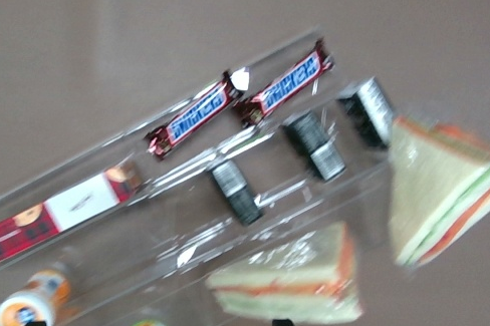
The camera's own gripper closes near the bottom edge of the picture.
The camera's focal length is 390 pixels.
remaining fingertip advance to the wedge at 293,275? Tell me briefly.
17.1 cm or so.
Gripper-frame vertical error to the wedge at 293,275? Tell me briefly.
The gripper should go 4.1 cm down.
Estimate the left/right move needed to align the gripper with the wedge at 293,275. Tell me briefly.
It's 9.9 cm right.
